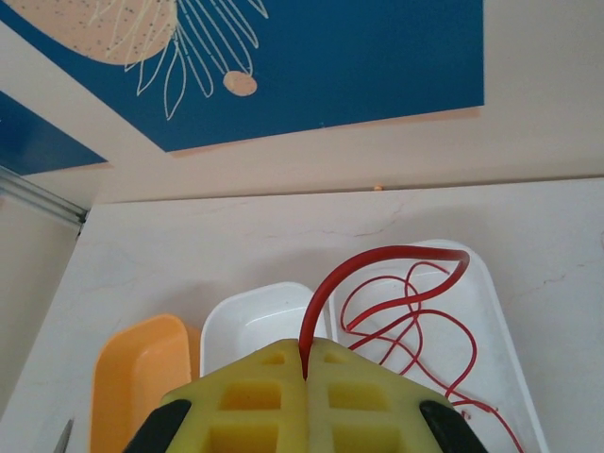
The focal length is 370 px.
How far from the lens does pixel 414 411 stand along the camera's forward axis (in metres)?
0.060

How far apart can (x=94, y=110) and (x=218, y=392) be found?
0.501 metres

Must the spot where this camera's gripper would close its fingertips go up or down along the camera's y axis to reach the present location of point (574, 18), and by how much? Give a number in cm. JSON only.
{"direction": "up", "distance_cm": 18.3}

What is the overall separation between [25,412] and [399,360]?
0.632m

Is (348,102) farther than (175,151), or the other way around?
(175,151)

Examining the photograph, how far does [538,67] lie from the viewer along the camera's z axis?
0.305 meters

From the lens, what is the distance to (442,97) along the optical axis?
35.3 centimetres

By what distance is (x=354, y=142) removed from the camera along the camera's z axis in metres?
0.442

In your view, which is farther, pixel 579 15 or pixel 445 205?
pixel 445 205

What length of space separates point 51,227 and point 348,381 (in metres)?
0.887

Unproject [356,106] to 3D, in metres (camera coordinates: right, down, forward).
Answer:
(0.058, -0.124, 0.383)

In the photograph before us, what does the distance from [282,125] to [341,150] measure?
0.079 metres

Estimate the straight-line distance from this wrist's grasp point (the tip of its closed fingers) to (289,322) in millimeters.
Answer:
397

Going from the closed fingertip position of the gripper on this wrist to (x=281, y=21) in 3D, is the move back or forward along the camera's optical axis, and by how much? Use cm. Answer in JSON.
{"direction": "forward", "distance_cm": 21.1}

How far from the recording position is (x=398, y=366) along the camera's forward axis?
406mm

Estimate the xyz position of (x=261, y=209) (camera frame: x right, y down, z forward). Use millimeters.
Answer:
(-60, -27, 584)

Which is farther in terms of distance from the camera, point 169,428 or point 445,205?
point 445,205

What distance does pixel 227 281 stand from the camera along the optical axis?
21.80 inches

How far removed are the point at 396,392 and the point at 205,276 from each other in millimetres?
537

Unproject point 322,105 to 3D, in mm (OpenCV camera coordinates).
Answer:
(23, -128, 391)

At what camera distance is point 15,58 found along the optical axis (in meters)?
0.398

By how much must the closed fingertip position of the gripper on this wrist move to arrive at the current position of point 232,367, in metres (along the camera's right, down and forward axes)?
(-0.015, -0.005, -0.019)

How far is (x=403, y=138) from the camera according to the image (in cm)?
41.9

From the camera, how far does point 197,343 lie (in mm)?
476

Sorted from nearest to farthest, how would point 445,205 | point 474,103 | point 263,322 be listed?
1. point 474,103
2. point 445,205
3. point 263,322

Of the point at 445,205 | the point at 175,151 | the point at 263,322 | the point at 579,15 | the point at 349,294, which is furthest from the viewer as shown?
the point at 175,151

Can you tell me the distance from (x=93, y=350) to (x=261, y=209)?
0.367m
